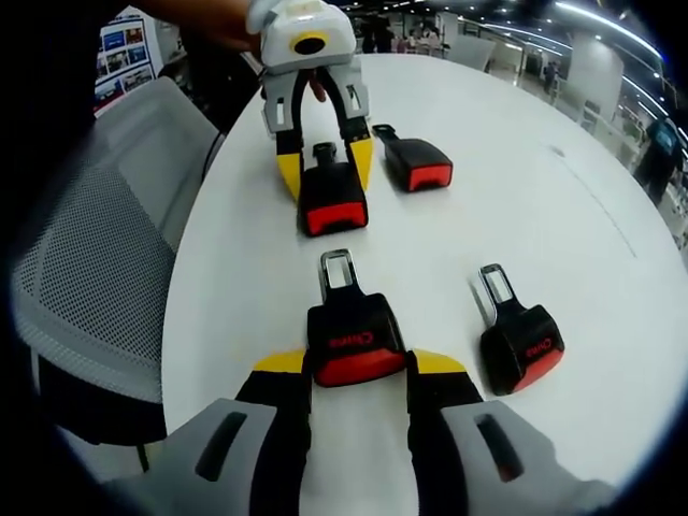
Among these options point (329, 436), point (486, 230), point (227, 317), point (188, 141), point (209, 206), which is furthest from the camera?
point (188, 141)

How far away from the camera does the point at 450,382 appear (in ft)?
0.239

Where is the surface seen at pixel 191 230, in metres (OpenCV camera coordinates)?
(-0.173, -0.028, 0.205)

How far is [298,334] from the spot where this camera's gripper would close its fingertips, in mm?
41

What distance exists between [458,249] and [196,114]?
0.472 meters

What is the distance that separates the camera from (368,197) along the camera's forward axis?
212 mm

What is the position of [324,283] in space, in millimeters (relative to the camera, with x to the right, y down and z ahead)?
(-18, 19, 157)

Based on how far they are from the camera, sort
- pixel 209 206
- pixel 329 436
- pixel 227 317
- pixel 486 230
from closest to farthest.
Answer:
pixel 329 436
pixel 227 317
pixel 486 230
pixel 209 206

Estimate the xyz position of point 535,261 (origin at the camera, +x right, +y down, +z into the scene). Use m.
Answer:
(0.170, 0.005, 0.158)

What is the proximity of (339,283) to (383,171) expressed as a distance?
14.6 cm

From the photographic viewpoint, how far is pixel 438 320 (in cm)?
13.8

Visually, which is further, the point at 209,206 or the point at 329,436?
the point at 209,206

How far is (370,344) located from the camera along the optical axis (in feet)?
0.358

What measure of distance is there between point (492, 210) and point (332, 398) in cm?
21.9

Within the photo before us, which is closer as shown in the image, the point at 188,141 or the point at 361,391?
the point at 361,391

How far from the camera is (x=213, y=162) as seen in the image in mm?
298

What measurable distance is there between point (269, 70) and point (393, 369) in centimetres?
24.1

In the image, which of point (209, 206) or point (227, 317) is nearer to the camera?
point (227, 317)

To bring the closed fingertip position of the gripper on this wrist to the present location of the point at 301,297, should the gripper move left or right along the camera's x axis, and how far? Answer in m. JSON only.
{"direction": "left", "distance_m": 0.038}

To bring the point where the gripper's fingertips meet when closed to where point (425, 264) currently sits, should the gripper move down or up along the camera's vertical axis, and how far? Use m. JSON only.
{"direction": "up", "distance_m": 0.055}

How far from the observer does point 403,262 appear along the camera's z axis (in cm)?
16.6

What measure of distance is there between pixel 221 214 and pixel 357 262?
159mm

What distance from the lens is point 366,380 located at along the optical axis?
0.349 ft

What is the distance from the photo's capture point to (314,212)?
0.168 metres

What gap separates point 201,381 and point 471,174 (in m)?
0.332

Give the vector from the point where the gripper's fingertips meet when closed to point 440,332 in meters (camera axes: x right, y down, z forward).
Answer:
(0.054, -0.012, 0.008)

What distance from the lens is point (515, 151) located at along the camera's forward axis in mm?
282
